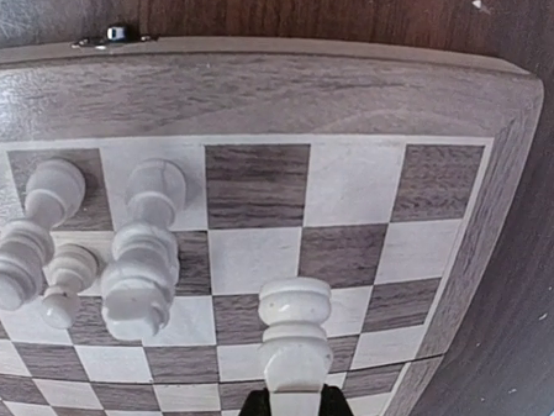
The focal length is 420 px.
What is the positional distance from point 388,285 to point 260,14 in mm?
110

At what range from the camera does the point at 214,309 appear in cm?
15.3

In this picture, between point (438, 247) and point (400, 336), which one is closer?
point (438, 247)

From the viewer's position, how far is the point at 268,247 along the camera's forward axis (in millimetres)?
140

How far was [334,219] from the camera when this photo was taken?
13.7 cm

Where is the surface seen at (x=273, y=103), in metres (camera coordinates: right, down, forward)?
(-0.001, -0.028, 0.112)

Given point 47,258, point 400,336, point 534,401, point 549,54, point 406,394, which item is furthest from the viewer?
point 534,401

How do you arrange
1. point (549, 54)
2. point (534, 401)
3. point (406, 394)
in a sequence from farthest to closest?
point (534, 401) > point (406, 394) > point (549, 54)

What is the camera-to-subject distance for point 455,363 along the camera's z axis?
0.843ft

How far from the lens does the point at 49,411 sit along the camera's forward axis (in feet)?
0.615

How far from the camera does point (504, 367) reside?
27.9cm

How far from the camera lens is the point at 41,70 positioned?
0.317 ft

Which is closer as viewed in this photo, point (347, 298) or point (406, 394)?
point (347, 298)

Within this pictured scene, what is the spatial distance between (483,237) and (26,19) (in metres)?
0.183

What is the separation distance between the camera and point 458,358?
254 millimetres

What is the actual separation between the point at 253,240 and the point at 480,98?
0.087m

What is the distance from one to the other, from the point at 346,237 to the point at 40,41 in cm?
12.2

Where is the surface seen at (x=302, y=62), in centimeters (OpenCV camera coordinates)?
(0.7, -3.8, 10.6)

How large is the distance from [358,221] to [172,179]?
63mm

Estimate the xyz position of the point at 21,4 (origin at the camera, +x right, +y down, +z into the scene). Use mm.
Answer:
(-81, -63, 104)

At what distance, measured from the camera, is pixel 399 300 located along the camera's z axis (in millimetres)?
166

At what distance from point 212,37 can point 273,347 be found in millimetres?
89
